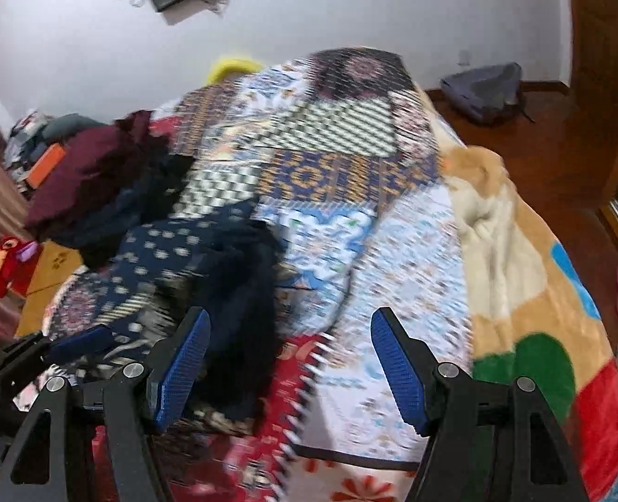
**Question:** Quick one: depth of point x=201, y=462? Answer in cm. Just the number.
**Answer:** 15.1

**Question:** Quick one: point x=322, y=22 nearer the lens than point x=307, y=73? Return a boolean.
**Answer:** false

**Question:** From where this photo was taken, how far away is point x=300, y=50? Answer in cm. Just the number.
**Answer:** 112.3

